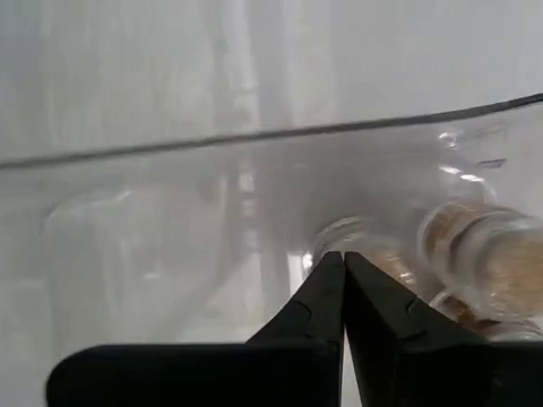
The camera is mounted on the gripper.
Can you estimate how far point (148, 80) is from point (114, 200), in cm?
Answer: 6.1
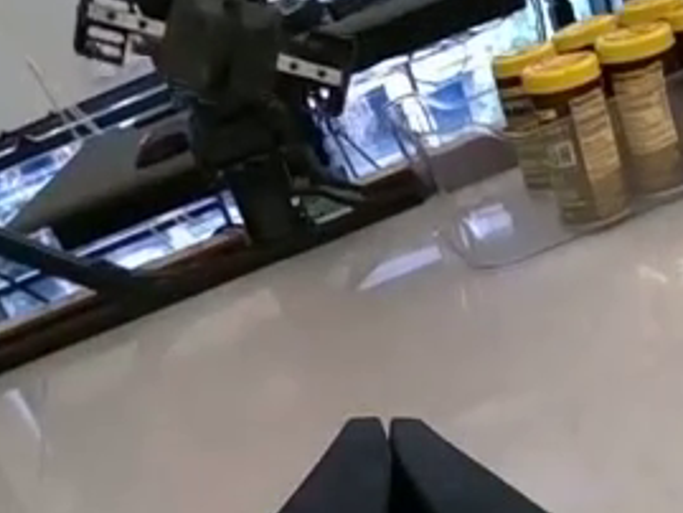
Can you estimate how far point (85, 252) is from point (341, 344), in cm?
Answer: 64.0
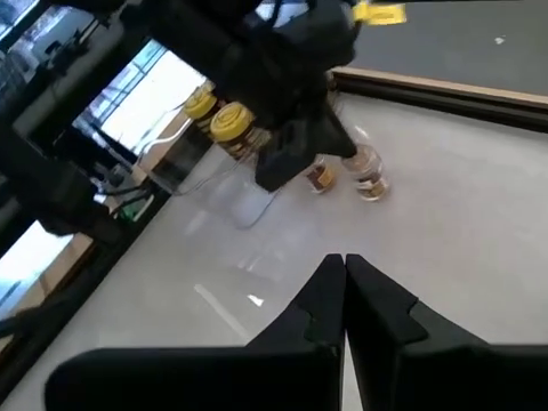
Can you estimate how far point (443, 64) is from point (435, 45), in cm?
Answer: 13.4
